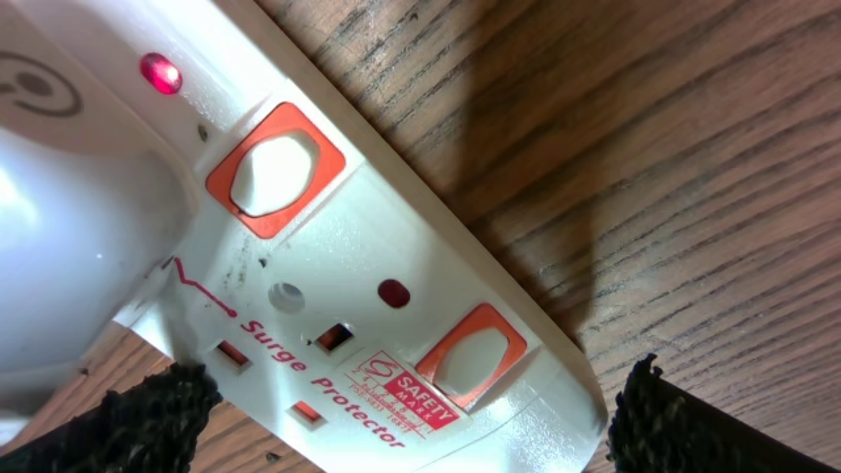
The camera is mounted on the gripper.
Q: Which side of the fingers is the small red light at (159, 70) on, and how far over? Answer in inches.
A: 1.6 inches left
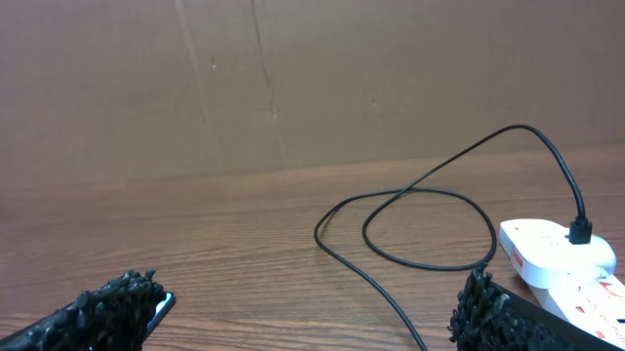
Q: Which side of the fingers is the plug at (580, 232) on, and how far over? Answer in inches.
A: 8.8 inches right
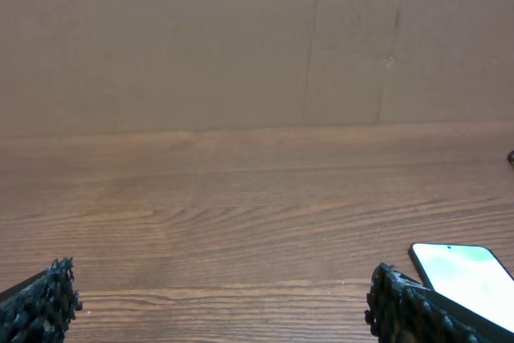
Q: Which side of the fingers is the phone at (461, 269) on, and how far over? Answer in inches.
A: 8.7 inches right
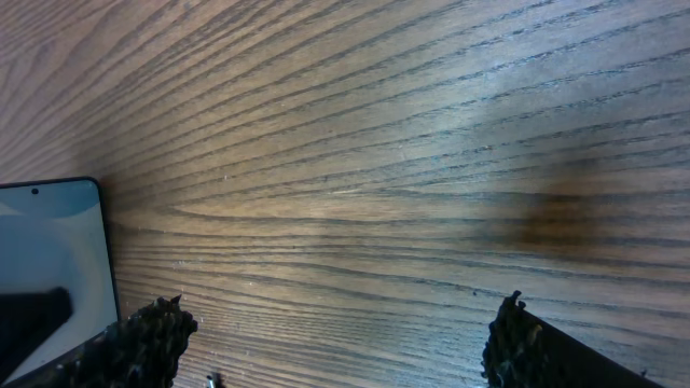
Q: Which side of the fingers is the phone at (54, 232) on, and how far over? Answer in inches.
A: 6.6 inches left
